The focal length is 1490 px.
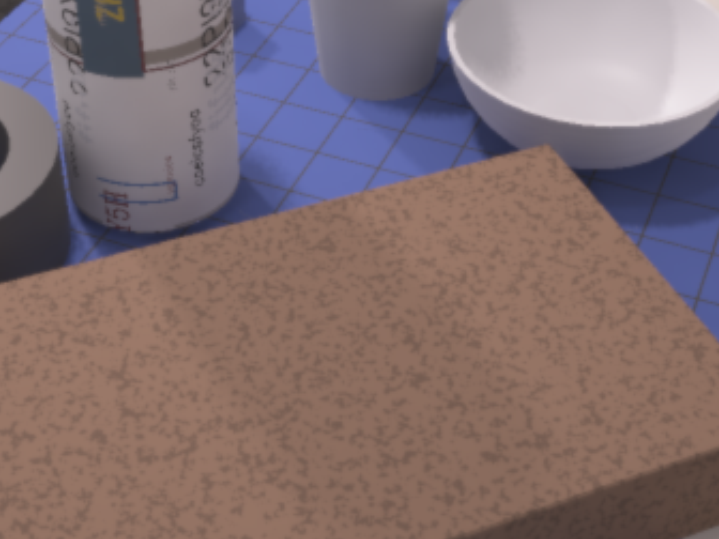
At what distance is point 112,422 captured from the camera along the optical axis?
1.576 ft

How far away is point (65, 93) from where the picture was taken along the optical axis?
0.576 metres

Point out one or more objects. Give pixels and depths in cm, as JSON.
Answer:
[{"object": "bowl", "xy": [593, 63], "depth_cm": 69.6}]

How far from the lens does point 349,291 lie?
1.731 ft

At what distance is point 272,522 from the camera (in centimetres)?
45.1

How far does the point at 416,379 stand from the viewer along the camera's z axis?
49.6cm

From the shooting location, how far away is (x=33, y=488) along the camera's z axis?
460 mm

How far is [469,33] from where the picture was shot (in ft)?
2.192

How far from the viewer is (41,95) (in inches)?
27.08
